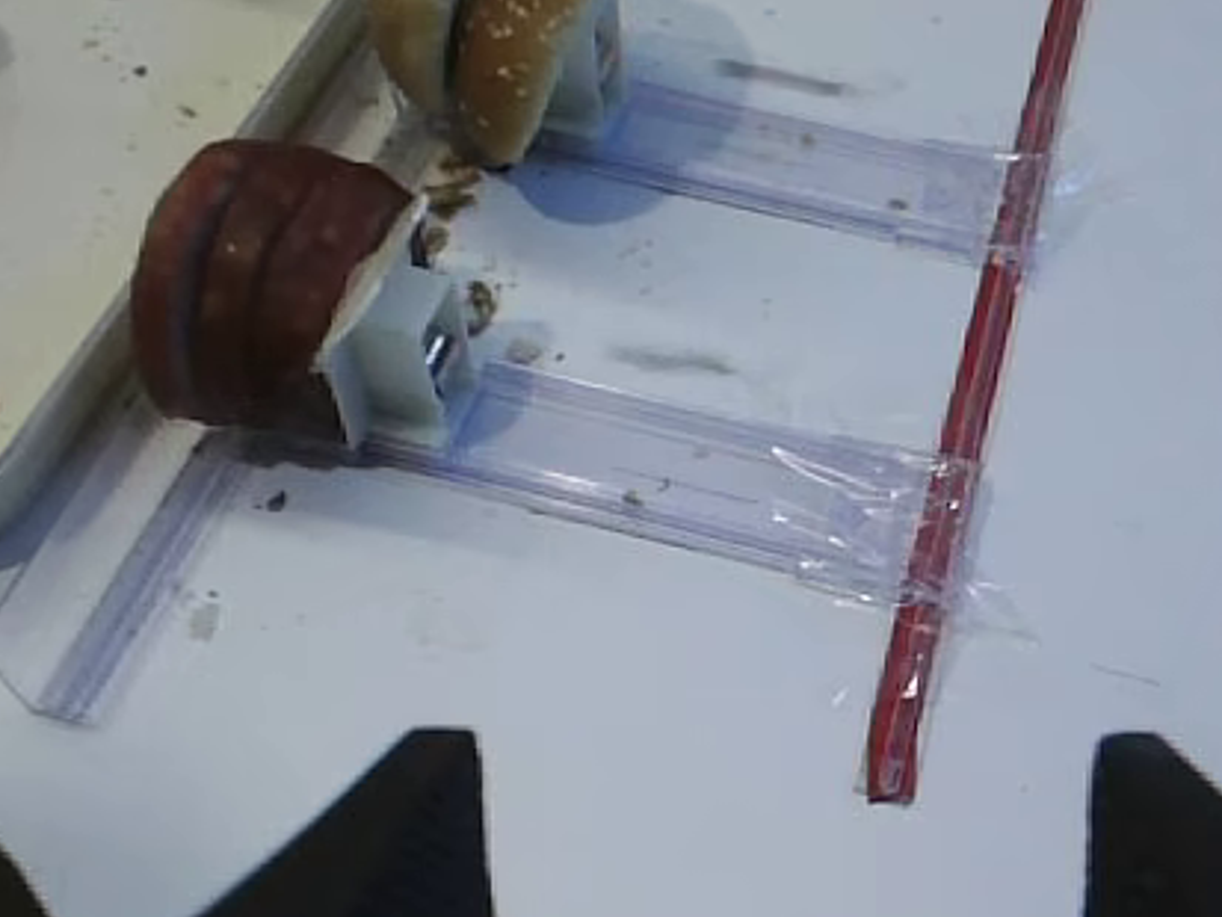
Question: Let me know the length of the patties at pixel (261, 317).
Answer: About 62 mm

Question: width check, the patties at pixel (261, 317) vs 60 mm: is it wider
Yes or no?
Answer: No

Question: Estimate the distance between the camera and the red strip at pixel (995, 297).
Answer: About 363 mm

Question: Estimate the distance between the camera and the patties at pixel (261, 317).
Answer: About 280 mm

